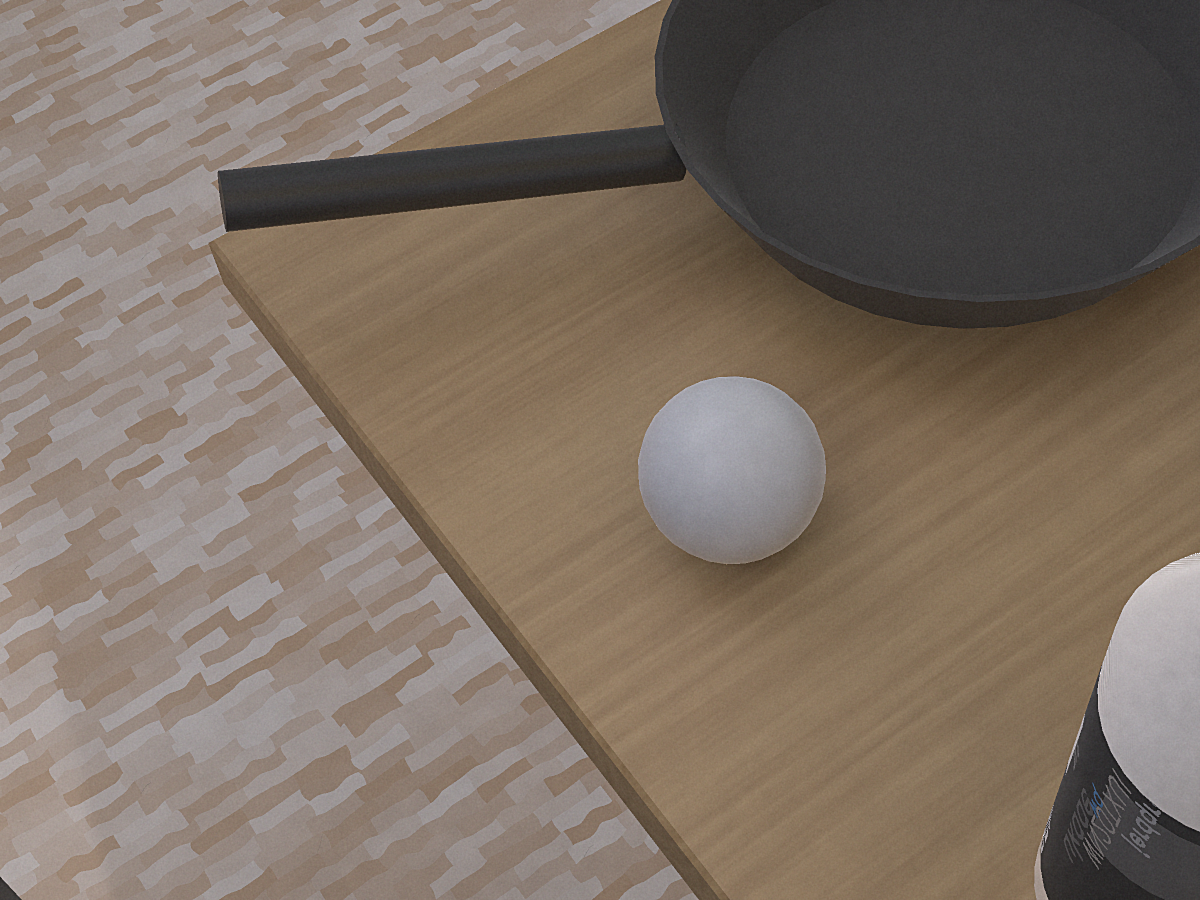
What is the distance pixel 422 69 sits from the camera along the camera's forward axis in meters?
1.846

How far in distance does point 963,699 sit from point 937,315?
0.479 ft

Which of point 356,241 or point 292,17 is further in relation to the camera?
point 292,17

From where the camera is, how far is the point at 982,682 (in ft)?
1.901

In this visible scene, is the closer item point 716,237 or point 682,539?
point 682,539

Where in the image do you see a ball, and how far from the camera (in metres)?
(731,470), 0.564 metres

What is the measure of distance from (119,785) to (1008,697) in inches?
39.10

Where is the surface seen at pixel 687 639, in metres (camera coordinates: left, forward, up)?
(-0.029, 0.596, -0.064)

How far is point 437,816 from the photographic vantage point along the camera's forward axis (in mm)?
1372

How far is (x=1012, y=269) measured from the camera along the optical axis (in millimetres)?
672

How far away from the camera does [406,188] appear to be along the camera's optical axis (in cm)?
64.2

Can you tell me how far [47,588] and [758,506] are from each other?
1.087 metres

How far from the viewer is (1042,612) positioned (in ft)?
1.944

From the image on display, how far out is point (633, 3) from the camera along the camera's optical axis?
1.881m

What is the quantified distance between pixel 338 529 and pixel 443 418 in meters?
0.893

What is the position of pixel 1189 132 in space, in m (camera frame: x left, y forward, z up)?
(-0.234, 0.705, 0.126)

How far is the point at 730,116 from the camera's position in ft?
2.387

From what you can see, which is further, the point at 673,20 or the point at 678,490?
the point at 673,20
